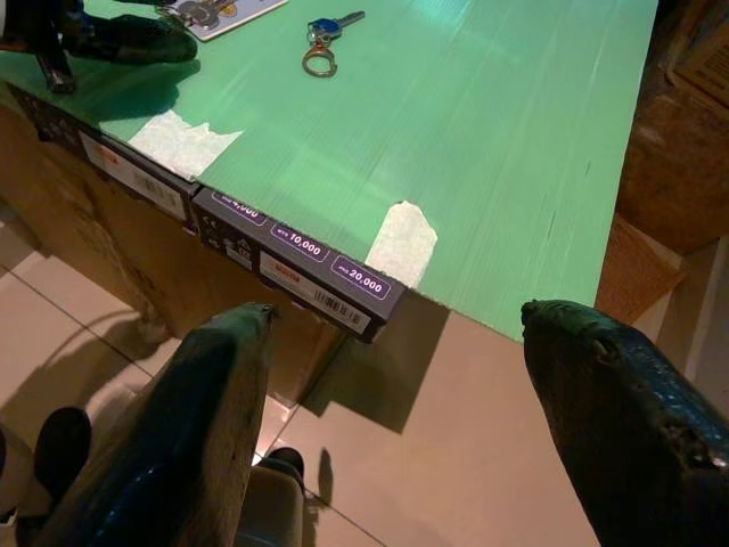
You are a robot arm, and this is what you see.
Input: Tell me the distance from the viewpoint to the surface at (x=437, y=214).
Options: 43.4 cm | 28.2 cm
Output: 28.2 cm
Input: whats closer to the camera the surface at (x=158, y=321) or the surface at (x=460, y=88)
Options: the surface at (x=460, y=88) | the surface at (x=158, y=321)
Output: the surface at (x=460, y=88)
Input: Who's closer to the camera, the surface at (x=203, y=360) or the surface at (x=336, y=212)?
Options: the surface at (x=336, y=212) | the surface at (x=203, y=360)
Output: the surface at (x=203, y=360)
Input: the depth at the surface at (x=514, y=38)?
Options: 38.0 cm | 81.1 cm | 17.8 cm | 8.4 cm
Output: 38.0 cm
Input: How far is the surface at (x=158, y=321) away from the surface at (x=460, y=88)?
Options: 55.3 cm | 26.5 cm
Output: 55.3 cm
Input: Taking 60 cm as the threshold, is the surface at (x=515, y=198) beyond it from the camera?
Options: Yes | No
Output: No
